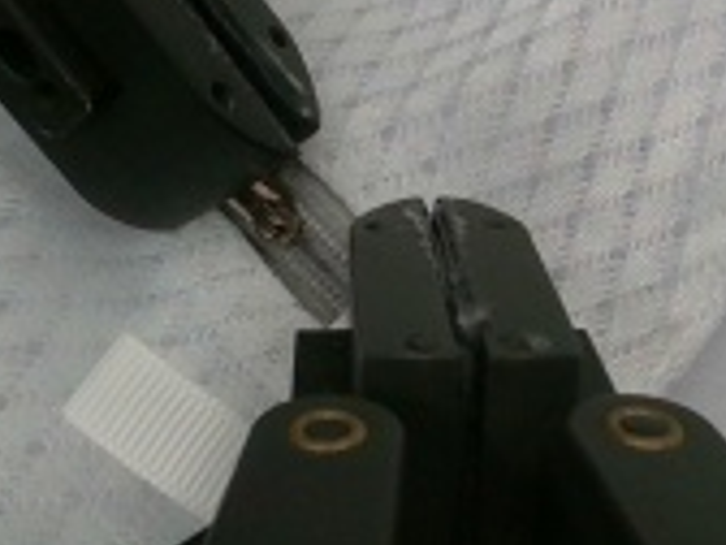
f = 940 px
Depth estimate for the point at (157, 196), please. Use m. 0.112 metres from the camera.
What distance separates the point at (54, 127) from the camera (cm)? I'd estimate 10.6 centimetres.
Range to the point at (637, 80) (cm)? Somewhere near 12.8 centimetres.
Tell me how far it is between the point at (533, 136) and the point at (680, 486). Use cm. Just about 7.2 centimetres.
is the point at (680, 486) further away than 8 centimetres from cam no
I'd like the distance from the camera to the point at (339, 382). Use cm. The point at (339, 382) sits about 8.3 centimetres away.
